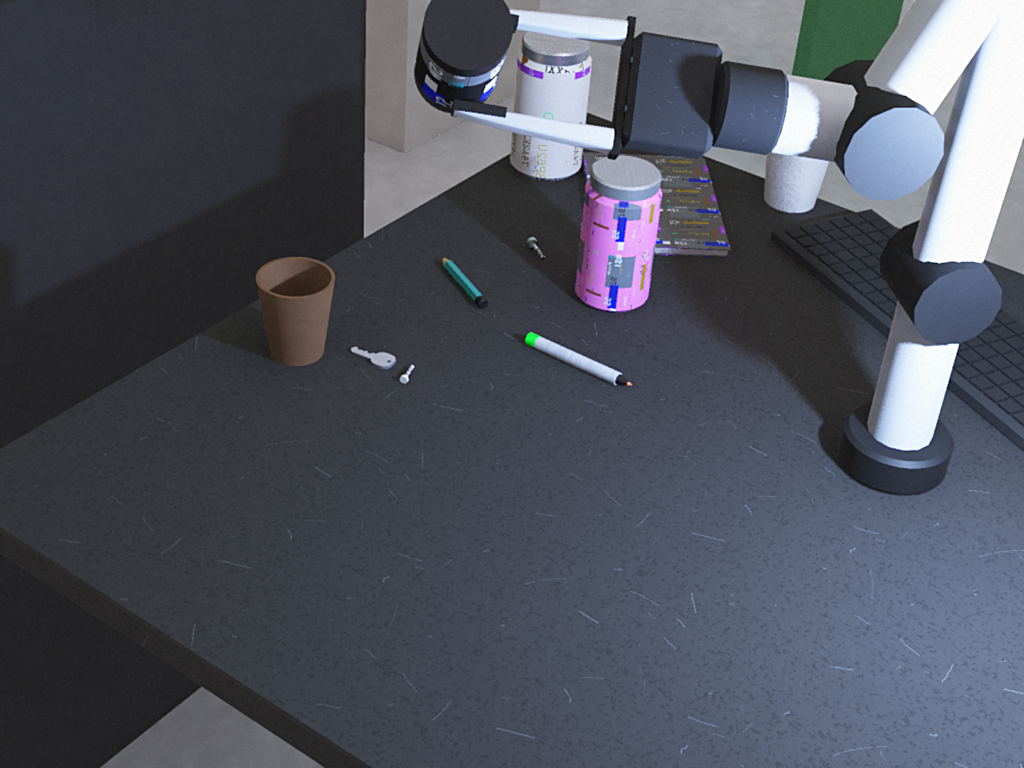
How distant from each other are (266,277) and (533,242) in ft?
1.024

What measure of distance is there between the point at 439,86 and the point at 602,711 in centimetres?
43.7

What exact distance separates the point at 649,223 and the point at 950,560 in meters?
0.415

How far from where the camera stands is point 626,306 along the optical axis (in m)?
1.465

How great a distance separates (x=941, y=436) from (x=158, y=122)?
0.950 meters

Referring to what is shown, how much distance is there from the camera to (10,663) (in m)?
1.907

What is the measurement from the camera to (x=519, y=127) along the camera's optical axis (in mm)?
1027

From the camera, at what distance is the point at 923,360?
121.8 cm

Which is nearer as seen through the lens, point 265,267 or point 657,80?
point 657,80

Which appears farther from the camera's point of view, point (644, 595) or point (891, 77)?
point (644, 595)

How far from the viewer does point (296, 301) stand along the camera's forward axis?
131.8cm

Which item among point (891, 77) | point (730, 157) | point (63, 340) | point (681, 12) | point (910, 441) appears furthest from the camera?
point (681, 12)

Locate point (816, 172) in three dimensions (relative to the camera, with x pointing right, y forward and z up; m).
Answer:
(0.321, 1.628, 0.223)

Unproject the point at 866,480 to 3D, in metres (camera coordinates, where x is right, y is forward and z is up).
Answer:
(0.293, 1.277, -0.080)

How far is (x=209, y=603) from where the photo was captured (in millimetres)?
1122

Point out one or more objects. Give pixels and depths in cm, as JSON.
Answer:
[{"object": "cup", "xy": [296, 316], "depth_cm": 132.9}, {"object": "bottle", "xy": [461, 50], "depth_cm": 95.9}]

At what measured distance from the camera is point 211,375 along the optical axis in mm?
1349

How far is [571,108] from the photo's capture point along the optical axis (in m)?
1.630
